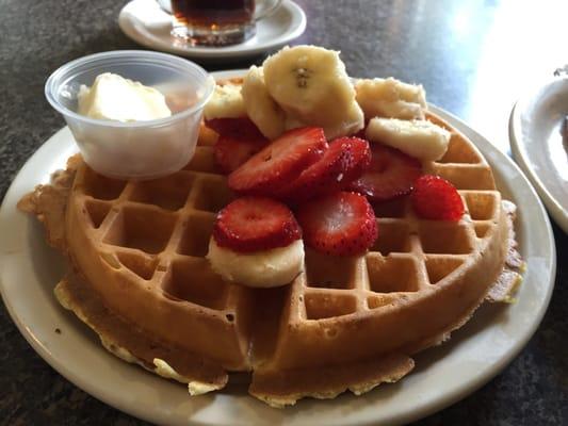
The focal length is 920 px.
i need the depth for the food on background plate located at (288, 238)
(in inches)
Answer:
13.0 inches
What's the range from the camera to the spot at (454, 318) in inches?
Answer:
13.2 inches
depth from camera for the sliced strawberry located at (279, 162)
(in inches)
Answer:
13.7 inches
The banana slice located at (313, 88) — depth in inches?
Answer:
14.3 inches
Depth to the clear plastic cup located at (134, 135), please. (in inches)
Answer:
14.1 inches
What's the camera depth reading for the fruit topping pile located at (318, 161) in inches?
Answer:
13.7 inches
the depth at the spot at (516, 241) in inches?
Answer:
14.7 inches
